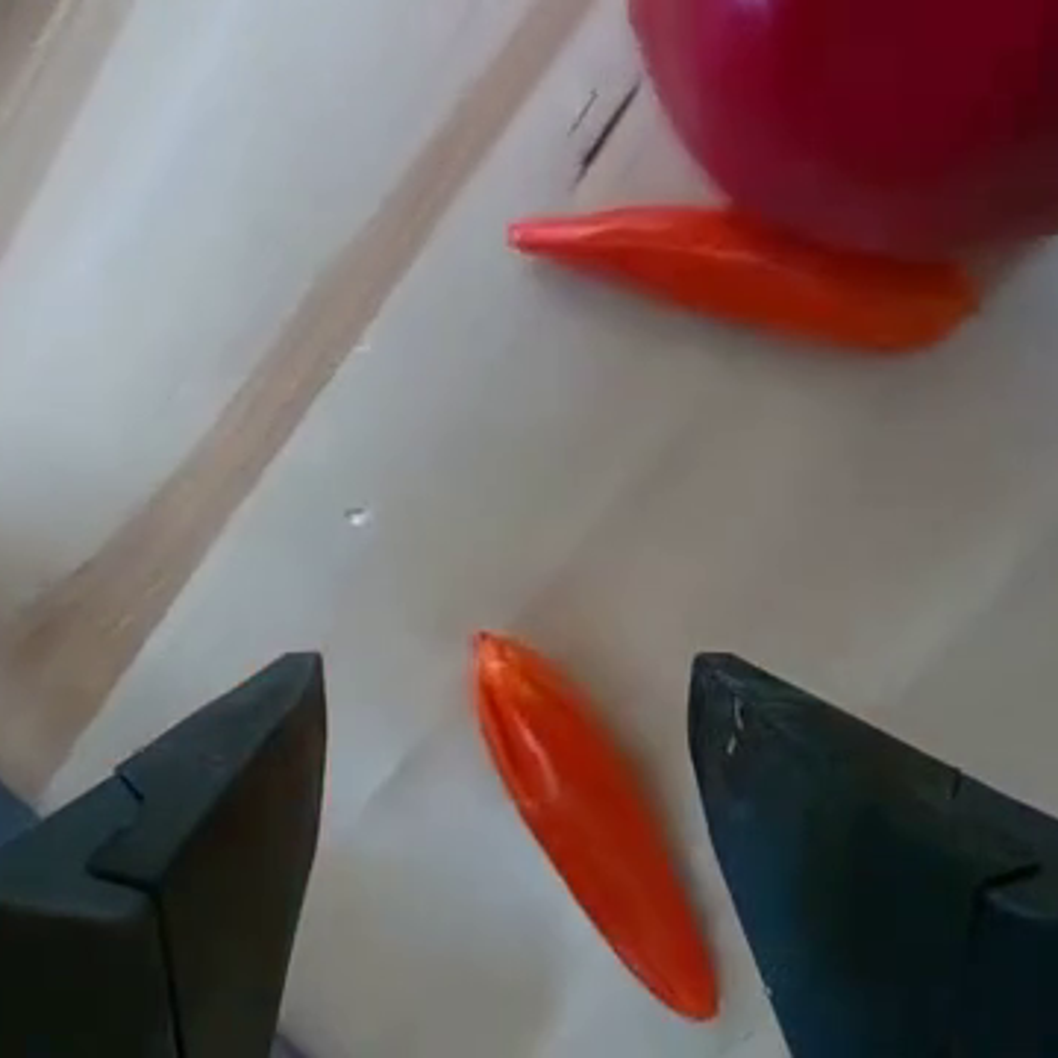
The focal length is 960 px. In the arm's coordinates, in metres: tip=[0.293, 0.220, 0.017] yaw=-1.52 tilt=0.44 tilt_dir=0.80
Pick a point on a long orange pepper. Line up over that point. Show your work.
Long orange pepper: pixel (565, 774)
Where the gripper would land: (551, 677)
Gap right in the image ~ 0.002 m
Gap up in the image ~ -0.012 m
Image right, in the arm's axes = (cos(yaw), sin(yaw)) = (cos(-1.52), sin(-1.52)) = (0.051, -0.999)
Image up, in the arm's axes = (-sin(yaw), cos(yaw)) = (0.999, 0.051)
Move = gap right * image right + gap up * image up = 0.002 * (0.051, -0.999) + (-0.012) * (0.999, 0.051) = (-0.012, -0.003) m
Target = tip + move = (0.293, 0.220) + (-0.012, -0.003) = (0.281, 0.217) m
Distance to move = sqrt((-0.012)**2 + (-0.003)**2) = 0.012 m
Lined up before moving (within 0.02 m)? 0.012 < 0.02, so yes
